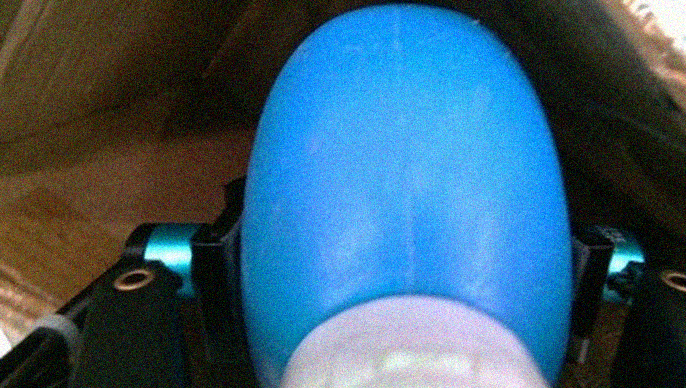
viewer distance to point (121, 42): 102 millimetres
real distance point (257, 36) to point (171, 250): 153 millimetres
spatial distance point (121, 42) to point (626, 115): 113 millimetres
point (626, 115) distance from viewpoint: 70 millimetres
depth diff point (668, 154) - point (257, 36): -132 millimetres
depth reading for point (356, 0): 193 millimetres
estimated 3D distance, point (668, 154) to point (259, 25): 179 millimetres
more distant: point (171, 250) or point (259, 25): Point (259, 25)
